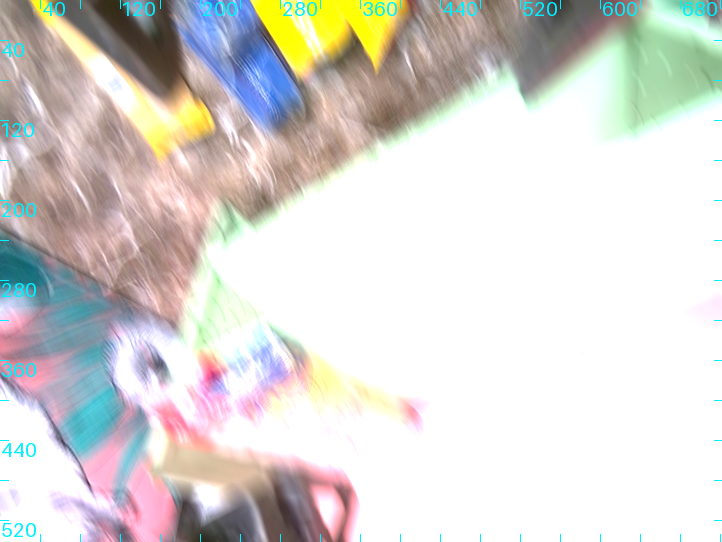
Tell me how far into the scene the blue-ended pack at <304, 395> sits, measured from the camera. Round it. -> Approx. 30cm
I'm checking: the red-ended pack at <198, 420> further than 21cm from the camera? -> Yes
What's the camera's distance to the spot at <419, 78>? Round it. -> Approx. 44cm
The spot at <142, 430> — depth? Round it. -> Approx. 64cm
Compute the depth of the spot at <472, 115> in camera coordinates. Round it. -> Approx. 35cm
